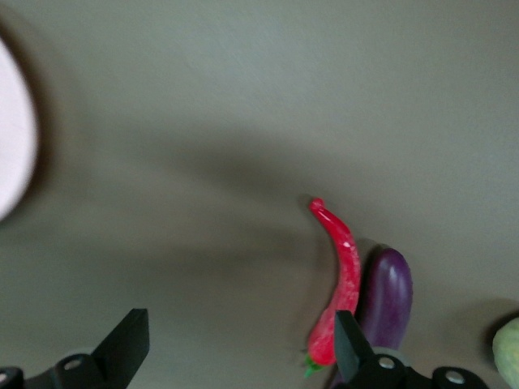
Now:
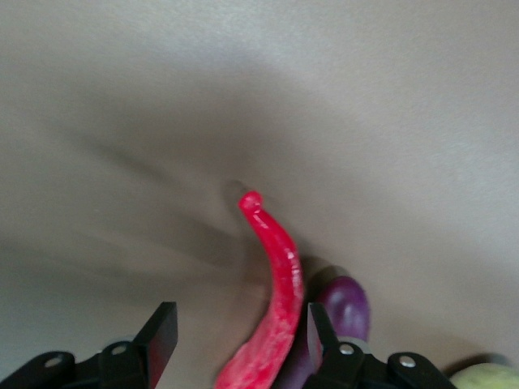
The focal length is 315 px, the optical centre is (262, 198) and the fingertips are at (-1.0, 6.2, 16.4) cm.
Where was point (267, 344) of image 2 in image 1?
[341, 300]
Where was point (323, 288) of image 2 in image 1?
[374, 258]
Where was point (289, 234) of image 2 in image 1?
[345, 223]
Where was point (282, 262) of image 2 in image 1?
[342, 240]
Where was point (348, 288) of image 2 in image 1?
[391, 255]
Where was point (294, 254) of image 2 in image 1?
[350, 234]
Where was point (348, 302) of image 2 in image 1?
[392, 264]
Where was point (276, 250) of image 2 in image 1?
[338, 233]
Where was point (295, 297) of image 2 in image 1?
[355, 263]
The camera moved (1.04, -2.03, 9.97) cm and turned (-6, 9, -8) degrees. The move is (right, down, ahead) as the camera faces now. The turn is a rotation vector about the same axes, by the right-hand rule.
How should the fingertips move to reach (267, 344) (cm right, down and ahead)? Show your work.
Same point in image 1: (341, 300)
Lens distortion: small
Without the rotation = (341, 300) rotated by (6, -9, 8) degrees = (277, 269)
Parallax in y = 269 - 344 = -75 px
Pixels from centre = 269 - 198 = 71 px
Depth = (focal length * move down - pixels from centre * move ahead) / parallax = (315 * (-2.03) - 71 * 9.97) / (-75) = (-639.45 - 707.87) / (-75) = -1347.32 / (-75) = 18.0 cm
Right of the camera = (x - centre x) * depth / focal length = (267 - 262) * 18.0 / 315 = 0.3 cm
Down from the camera = (y - centre y) * depth / focal length = (344 - 198) * 18.0 / 315 = 8.3 cm
Offset = (right, down, depth) - fingertips = (0.3, 8.3, 18.0) - (-1.0, 6.2, 16.4) = (1.3, 2.1, 1.6) cm
Between the fingers? no
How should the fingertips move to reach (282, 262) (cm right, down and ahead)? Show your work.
Same point in image 1: (342, 240)
Lens distortion: small
Without the rotation = (342, 240) rotated by (6, -9, 8) degrees = (286, 213)
Parallax in y = 213 - 262 = -49 px
Pixels from centre = 213 - 198 = 15 px
Depth = (focal length * move down - pixels from centre * move ahead) / parallax = (315 * (-2.03) - 15 * 9.97) / (-49) = (-639.45 - 149.55) / (-49) = -789 / (-49) = 16.1 cm
Right of the camera = (x - centre x) * depth / focal length = (282 - 262) * 16.1 / 315 = 1.0 cm
Down from the camera = (y - centre y) * depth / focal length = (262 - 198) * 16.1 / 315 = 3.3 cm
Offset = (right, down, depth) - fingertips = (1.0, 3.3, 16.1) - (-1.0, 6.2, 16.4) = (2.0, -2.9, -0.3) cm
Between the fingers? no
